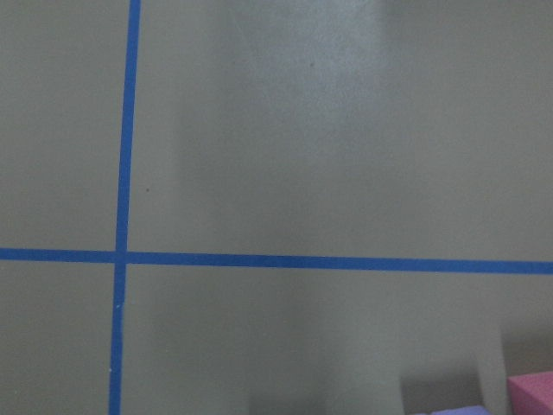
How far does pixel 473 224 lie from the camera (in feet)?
1.026

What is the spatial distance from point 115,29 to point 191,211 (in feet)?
0.567

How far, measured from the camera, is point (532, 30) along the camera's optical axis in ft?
1.048

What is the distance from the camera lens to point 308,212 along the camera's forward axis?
0.323 m

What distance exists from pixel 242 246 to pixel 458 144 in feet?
0.628

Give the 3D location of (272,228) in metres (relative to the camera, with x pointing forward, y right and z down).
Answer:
(0.324, -0.003, 0.018)

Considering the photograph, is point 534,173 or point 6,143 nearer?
point 534,173

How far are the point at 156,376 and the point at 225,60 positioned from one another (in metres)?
0.267

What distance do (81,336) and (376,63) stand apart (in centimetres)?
33.2

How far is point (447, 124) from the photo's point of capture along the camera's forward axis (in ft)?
1.047

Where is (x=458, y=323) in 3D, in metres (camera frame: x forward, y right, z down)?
(0.309, 0.141, 0.091)

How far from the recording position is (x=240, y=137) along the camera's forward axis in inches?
13.04

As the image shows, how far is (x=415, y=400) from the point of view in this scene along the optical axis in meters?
0.307

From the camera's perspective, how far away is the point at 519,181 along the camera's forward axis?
12.29 inches

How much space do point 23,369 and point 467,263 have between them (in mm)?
373

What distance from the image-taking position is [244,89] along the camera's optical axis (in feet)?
1.094

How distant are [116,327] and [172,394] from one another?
0.234ft

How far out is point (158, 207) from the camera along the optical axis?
332 mm

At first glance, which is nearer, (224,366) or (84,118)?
(224,366)

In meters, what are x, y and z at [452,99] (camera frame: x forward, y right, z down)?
(0.320, 0.141, -0.085)
